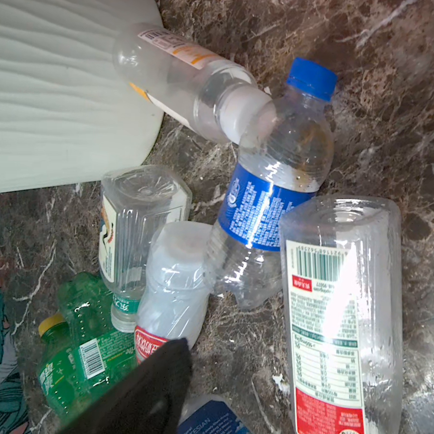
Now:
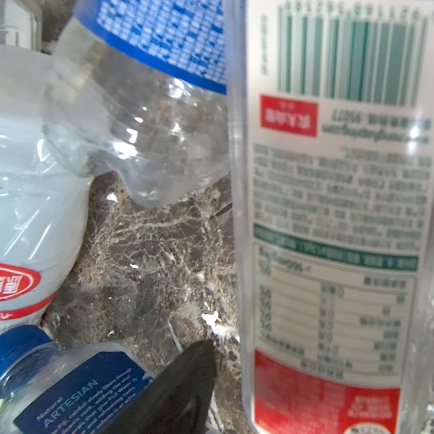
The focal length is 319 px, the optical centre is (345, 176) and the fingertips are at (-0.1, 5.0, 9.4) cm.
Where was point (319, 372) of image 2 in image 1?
[323, 398]
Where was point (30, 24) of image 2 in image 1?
[186, 200]
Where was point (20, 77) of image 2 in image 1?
[184, 238]
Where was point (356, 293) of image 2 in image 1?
[334, 357]
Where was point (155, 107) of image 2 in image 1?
[250, 262]
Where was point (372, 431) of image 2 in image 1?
out of view
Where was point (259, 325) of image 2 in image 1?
[296, 373]
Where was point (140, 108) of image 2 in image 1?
[243, 263]
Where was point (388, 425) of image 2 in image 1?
[359, 431]
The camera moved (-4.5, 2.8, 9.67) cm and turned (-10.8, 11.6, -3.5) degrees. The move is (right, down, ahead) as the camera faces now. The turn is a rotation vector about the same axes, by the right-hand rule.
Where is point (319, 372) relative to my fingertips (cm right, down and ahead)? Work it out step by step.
Match in image 1: (323, 398)
Lens distortion: small
Corrected for the turn = (323, 398) rotated by (10.8, -11.6, 3.5) degrees = (251, 321)
Disparity in x = 251 - 319 = -68 px
Pixels from centre = 251 - 345 = -94 px
Depth = (focal length · move right - pixels from centre · move ahead) / disparity = (319 · (-4.5) - (-94) · 9.67) / (-68) = (-1435.5 - (-908.98)) / (-68) = -526.52 / (-68) = 7.7 cm
Right of the camera ≈ -0.6 cm
Down from the camera ≈ 4.4 cm
From the fingertips = (right, down, depth) - fingertips = (-0.6, 4.4, 7.7) - (-0.1, 5.0, 9.4) = (-0.5, -0.6, -1.7) cm
Between the fingers? maybe
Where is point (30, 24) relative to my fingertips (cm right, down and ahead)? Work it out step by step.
Match in image 1: (186, 200)
Lens distortion: small, but non-square pixels can throw off triangulation
Depth by eye ≈ 15.4 cm
Right of the camera ≈ -15.2 cm
Down from the camera ≈ -6.9 cm
From the fingertips = (right, down, depth) - fingertips = (-15.2, -6.9, 15.4) - (-0.1, 5.0, 9.4) = (-15.1, -11.9, 6.0) cm
Between the fingers? no
